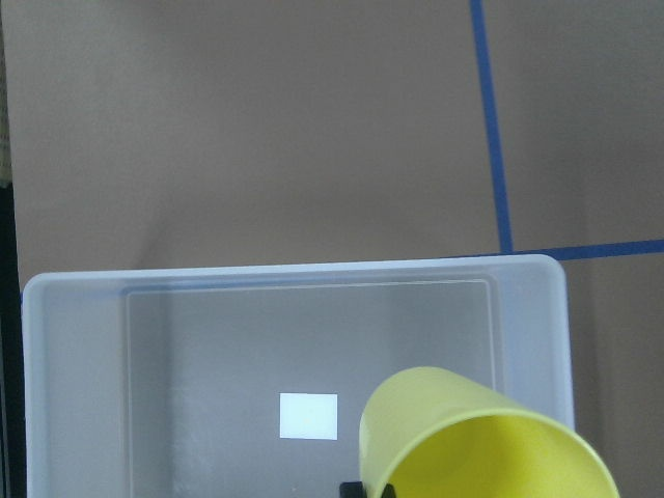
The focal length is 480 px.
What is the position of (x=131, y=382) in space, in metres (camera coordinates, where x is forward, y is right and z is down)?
(0.371, -0.155, 0.100)

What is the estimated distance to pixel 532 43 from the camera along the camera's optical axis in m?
0.369

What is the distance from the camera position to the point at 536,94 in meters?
0.368

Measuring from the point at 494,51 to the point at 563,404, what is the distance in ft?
0.848

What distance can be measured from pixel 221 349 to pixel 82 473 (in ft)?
0.421

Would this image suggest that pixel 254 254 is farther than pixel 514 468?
Yes

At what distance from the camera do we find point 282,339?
0.368 m

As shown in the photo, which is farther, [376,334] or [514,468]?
[376,334]

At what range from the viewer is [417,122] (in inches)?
14.56

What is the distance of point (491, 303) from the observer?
36.4 centimetres

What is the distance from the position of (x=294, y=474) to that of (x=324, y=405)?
0.057 m

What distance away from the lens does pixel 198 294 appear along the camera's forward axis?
371 millimetres

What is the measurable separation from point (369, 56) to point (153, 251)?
225 mm

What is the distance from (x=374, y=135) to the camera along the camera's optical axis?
1.215 ft

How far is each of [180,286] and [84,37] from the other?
0.212 meters

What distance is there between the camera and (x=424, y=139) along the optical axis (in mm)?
369

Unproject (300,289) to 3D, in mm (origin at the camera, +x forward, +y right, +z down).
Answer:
(369, -25, 29)

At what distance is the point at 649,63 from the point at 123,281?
17.05 inches

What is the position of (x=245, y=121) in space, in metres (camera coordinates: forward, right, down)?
(0.374, -0.067, -0.101)

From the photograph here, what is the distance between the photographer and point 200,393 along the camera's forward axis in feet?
1.209
